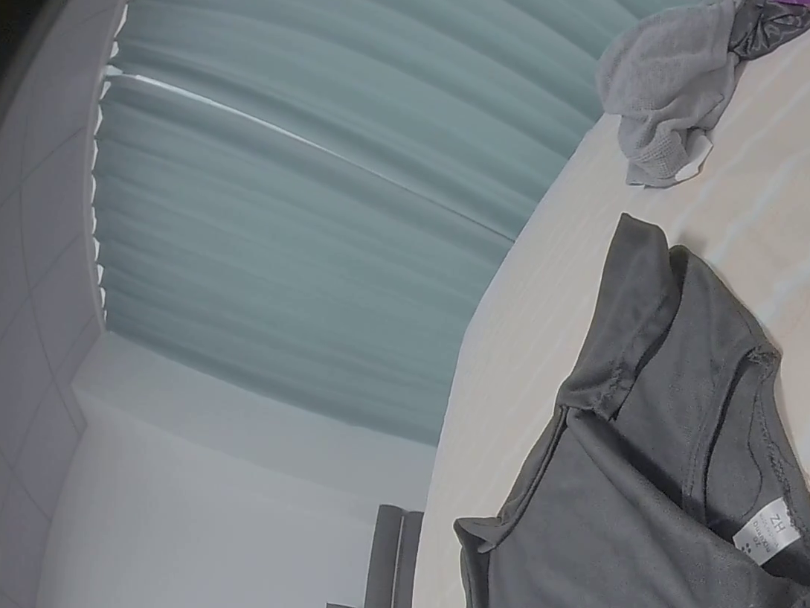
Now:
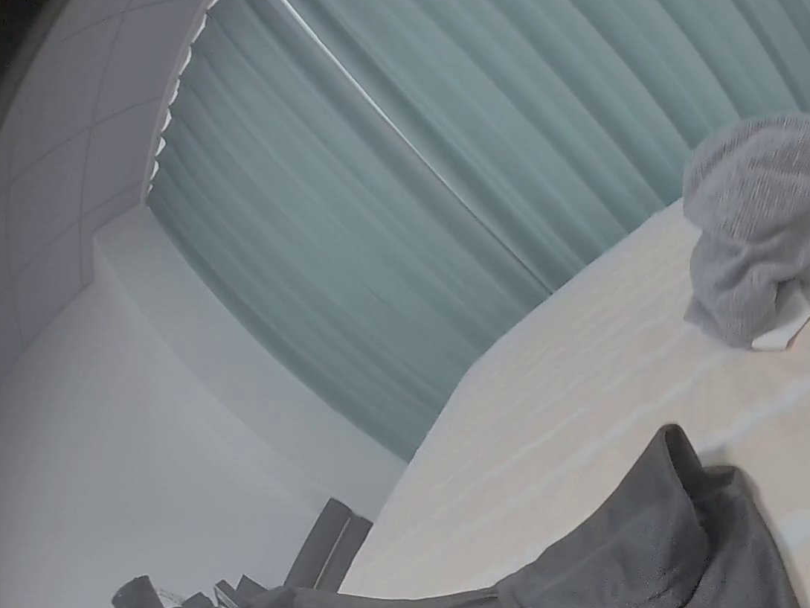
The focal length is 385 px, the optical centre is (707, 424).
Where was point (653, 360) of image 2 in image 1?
[616, 225]
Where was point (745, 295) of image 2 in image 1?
[659, 144]
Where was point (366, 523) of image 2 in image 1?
[418, 514]
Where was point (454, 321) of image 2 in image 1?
[438, 300]
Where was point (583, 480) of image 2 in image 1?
[587, 316]
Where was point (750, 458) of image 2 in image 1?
[686, 237]
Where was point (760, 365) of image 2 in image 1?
[683, 188]
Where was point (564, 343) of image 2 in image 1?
[545, 259]
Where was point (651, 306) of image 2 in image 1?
[606, 196]
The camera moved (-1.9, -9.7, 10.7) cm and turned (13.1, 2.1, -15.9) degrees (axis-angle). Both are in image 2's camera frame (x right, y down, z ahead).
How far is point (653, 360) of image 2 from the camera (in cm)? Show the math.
Match in image 1: (616, 225)
Lens distortion: too large to triangulate
Estimated depth ≈ 34.9 cm
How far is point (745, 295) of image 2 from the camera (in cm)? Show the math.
Match in image 1: (659, 144)
Lens distortion: too large to triangulate
Estimated depth ≈ 23.8 cm
